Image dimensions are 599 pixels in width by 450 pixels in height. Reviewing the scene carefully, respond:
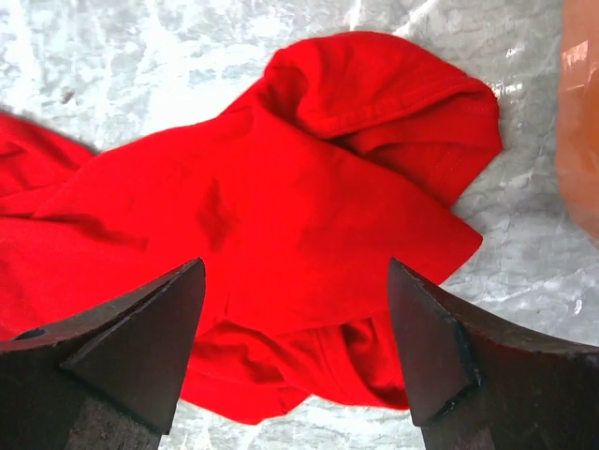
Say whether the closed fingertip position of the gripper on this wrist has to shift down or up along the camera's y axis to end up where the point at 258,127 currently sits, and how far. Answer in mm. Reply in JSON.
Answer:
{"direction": "up", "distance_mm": 69}

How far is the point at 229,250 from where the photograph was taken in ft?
0.788

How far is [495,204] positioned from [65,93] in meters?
0.304

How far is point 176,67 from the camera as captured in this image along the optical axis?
0.242 meters

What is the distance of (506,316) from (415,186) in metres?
0.104

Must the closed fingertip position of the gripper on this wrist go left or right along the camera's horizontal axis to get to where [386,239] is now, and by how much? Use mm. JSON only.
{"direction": "right", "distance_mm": 49}

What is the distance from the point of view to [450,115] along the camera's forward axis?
195mm

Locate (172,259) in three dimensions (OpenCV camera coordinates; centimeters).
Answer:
(-9.2, 2.5, 25.2)

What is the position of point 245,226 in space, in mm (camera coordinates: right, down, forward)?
(-39, 2, 237)

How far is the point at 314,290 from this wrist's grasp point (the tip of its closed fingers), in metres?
0.071

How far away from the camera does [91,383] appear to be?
2.84 inches

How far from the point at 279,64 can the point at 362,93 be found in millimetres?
48

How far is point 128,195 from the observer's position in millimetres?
252

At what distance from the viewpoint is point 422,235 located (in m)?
0.206

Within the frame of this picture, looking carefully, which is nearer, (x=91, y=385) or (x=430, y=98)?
(x=91, y=385)

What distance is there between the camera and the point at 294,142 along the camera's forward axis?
0.627 feet

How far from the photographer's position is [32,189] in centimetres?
28.2

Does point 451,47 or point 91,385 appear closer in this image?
point 91,385

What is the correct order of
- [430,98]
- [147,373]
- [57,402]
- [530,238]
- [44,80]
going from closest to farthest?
[57,402] < [147,373] < [430,98] < [530,238] < [44,80]

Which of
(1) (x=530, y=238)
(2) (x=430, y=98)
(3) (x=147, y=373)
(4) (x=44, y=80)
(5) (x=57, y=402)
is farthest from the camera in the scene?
(4) (x=44, y=80)

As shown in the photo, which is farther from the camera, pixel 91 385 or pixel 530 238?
pixel 530 238

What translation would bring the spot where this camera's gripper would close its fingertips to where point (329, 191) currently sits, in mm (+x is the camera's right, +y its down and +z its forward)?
(18, -35, 48)

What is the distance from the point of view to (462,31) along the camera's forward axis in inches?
7.74

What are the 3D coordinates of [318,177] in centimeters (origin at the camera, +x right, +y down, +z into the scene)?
(0.6, -2.4, 19.6)

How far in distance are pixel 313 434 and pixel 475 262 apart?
0.182 m

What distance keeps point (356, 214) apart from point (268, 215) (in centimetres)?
5.1

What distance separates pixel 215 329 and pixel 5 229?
0.613ft
